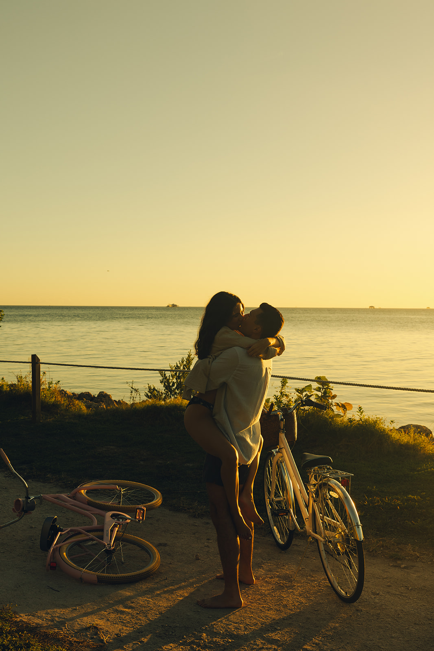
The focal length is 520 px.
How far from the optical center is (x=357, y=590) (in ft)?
11.2

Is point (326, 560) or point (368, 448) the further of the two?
point (368, 448)

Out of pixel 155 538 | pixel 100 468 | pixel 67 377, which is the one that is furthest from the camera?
pixel 67 377

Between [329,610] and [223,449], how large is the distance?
1364 millimetres

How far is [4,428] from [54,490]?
3.38 m

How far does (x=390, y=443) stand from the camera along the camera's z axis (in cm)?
745

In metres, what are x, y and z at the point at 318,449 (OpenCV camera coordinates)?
(1.50, 1.84, 7.66)

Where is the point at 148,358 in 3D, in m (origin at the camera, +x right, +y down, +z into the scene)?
(-3.75, 1.79, 28.41)

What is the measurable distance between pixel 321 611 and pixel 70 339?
39.5 meters

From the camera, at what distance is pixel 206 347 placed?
133 inches

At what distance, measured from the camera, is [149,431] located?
8.79 m

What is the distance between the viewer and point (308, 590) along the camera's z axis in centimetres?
379

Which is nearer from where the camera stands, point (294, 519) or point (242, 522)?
point (242, 522)

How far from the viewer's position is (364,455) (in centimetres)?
730

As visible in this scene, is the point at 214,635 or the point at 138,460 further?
the point at 138,460

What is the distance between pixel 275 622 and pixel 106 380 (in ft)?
61.4

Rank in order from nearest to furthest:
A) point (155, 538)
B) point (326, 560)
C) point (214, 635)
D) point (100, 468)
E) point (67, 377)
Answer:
point (214, 635), point (326, 560), point (155, 538), point (100, 468), point (67, 377)

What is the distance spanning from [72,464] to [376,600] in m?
4.61

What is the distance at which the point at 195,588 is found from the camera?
3.80m

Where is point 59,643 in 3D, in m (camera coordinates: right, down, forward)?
(-0.90, 1.81, 2.96)

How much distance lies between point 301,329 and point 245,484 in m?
61.9

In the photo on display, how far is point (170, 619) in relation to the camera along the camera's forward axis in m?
3.32

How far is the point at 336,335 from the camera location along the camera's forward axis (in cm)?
5425
